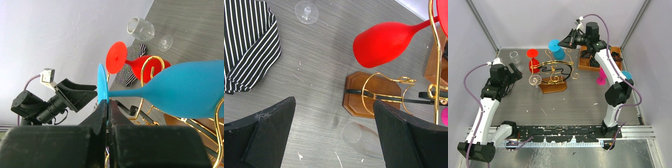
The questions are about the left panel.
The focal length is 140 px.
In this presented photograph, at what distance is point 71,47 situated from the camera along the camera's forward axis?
27.69 inches

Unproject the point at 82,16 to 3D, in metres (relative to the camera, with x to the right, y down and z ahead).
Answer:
(-0.129, -0.326, 0.645)

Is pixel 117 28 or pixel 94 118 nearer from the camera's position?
pixel 94 118

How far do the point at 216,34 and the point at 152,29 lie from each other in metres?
0.19

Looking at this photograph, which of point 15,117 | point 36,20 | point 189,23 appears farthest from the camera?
point 15,117

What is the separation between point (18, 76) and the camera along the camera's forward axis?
687 millimetres

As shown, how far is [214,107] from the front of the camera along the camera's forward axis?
0.438 ft

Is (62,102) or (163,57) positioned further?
(163,57)

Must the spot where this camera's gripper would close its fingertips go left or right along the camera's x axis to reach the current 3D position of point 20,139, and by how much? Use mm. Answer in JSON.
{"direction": "left", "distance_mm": 19}

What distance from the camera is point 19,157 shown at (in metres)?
0.03

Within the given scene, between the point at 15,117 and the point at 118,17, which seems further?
the point at 15,117

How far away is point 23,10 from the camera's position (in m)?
0.56

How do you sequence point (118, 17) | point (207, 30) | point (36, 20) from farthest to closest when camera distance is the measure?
point (118, 17)
point (36, 20)
point (207, 30)

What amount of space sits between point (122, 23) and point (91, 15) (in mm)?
175

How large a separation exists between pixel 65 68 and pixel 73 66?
0.151 feet

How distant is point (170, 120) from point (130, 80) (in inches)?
10.40

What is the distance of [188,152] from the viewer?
3.0cm

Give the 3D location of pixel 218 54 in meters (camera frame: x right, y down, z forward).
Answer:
(0.307, -0.089, 0.388)

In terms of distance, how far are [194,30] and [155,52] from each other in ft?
0.53

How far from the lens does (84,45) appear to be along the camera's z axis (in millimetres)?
723

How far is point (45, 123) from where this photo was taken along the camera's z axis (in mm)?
453

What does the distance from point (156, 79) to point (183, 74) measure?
0.03 meters

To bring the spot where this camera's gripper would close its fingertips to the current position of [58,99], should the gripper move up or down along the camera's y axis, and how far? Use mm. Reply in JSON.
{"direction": "down", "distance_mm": 26}

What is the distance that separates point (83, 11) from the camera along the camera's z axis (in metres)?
0.63

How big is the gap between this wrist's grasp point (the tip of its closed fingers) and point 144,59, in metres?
0.23

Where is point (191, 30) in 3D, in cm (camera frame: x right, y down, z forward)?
(28.1, -19.0, 46.8)

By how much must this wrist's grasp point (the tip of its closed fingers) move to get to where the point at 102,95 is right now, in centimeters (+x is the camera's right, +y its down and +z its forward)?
(-0.6, -0.6, 0.9)
